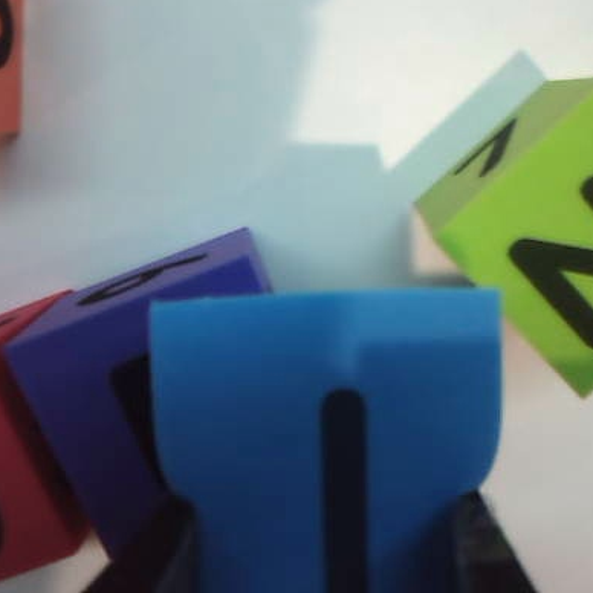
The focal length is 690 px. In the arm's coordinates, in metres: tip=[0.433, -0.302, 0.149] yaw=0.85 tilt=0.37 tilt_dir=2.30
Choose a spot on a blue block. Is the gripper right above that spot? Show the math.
Blue block: at (327, 424)
Where the gripper would land: (329, 497)
Error right in the image ≈ -0.001 m
Error up in the image ≈ 0.010 m
Image right, in the arm's axes = (cos(yaw), sin(yaw)) = (cos(0.85), sin(0.85)) = (0.660, 0.751)
Image up, in the arm's axes = (-sin(yaw), cos(yaw)) = (-0.751, 0.660)
Move = error right × image right + error up × image up = -0.001 × (0.660, 0.751) + 0.010 × (-0.751, 0.660) = (-0.008, 0.006) m
Goal = tip + move = (0.433, -0.302) + (-0.008, 0.006) = (0.425, -0.296) m
Length of the move = √((-0.008)² + 0.006²) = 0.010 m
Lined up (within 0.02 m)? 0.010 < 0.02, so yes
